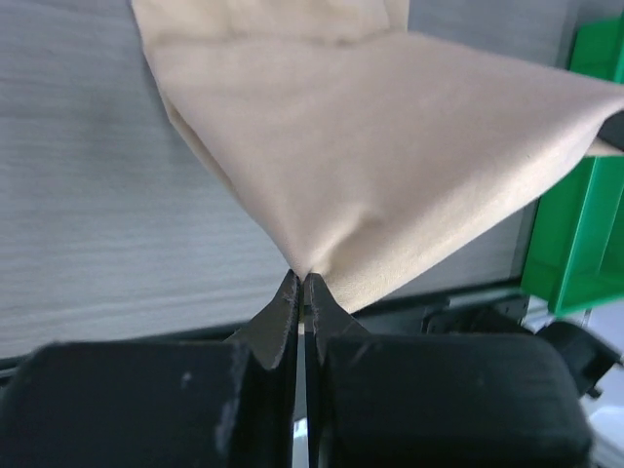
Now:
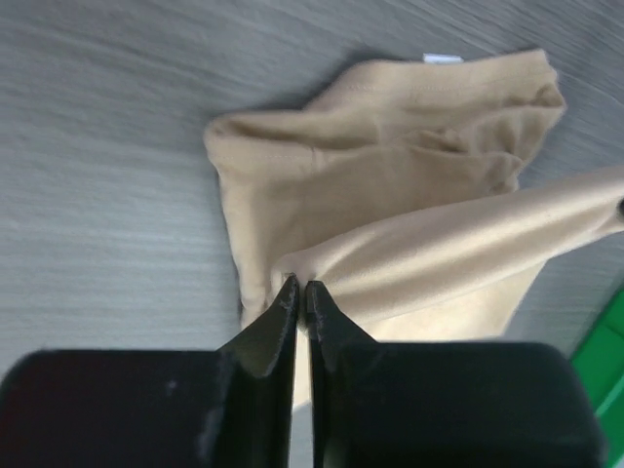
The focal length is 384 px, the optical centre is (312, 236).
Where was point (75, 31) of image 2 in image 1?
out of view
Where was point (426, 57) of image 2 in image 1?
out of view
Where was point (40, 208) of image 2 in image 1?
out of view
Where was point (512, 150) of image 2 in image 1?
out of view
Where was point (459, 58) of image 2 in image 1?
out of view
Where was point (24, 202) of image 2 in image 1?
out of view
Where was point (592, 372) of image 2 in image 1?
hidden
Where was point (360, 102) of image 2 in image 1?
out of view
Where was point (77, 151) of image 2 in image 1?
out of view
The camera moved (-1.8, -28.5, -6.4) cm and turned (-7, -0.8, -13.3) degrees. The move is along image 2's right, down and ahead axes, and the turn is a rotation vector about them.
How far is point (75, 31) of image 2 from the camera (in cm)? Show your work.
Same point in image 1: out of view, so can't triangulate
Depth by eye: about 16.5 cm
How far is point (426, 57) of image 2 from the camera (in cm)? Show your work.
Same point in image 1: out of view, so can't triangulate
Depth by eye: about 23.5 cm
